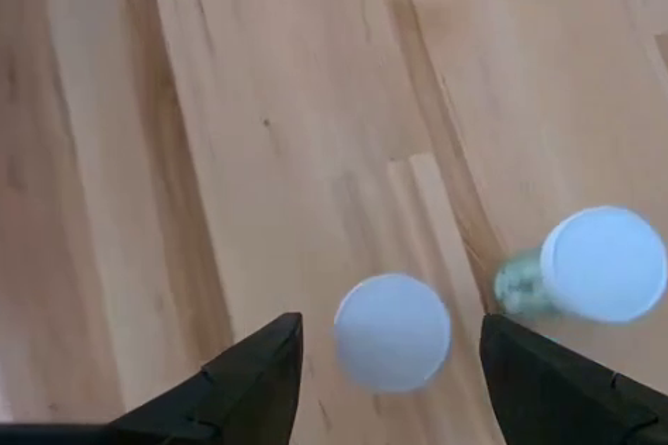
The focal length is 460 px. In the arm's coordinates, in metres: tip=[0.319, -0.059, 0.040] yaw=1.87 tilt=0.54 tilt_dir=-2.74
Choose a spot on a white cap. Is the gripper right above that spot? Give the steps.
White cap: pixel (392, 318)
Spot straight below the gripper: (401, 336)
Offset right in the image ≈ -0.002 m
Offset up in the image ≈ 0.004 m
Image right, in the arm's axes = (cos(yaw), sin(yaw)) = (cos(1.87), sin(1.87)) = (-0.295, 0.956)
Image up, in the arm's axes = (-sin(yaw), cos(yaw)) = (-0.956, -0.295)
Move = offset right × image right + offset up × image up = -0.002 × (-0.295, 0.956) + 0.004 × (-0.956, -0.295) = (-0.003, -0.003) m
Target = tip + move = (0.319, -0.059) + (-0.003, -0.003) = (0.316, -0.062) m
Length of the move = √((-0.003)² + (-0.003)²) = 0.004 m
Lined up (within 0.02 m)? 0.004 < 0.02, so yes
